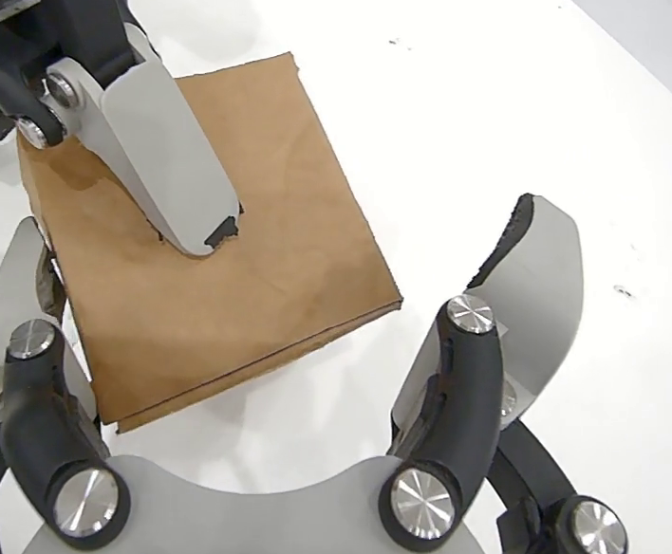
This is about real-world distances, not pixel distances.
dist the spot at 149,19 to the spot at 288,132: 13.9 cm.
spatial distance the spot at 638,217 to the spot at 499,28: 13.6 cm.
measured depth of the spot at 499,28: 26.8 cm.
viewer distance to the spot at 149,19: 20.5 cm.
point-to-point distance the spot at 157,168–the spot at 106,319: 3.7 cm.
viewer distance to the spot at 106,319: 10.5 cm.
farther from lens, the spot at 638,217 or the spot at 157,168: The spot at 638,217.
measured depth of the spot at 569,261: 9.2 cm.
